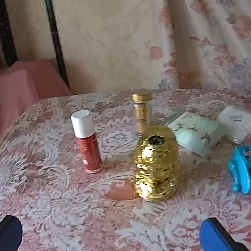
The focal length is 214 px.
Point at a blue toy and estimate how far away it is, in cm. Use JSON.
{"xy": [250, 168], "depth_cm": 27.7}
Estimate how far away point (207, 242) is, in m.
0.091
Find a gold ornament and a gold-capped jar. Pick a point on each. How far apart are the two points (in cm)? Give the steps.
Gold ornament: pixel (156, 167), depth ≈ 29.5 cm
Gold-capped jar: pixel (141, 111), depth ≈ 43.1 cm
Offset in the image plane ≈ 10.9 cm
Depth offset = 43.1 - 29.5 = 13.6 cm
Distance = √(offset in the image plane² + depth offset²) = √(10.9² + 13.6²) = 17.4 cm
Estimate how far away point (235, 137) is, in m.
0.383
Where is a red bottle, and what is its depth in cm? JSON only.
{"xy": [86, 143], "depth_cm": 35.6}
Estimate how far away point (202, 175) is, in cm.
33.5
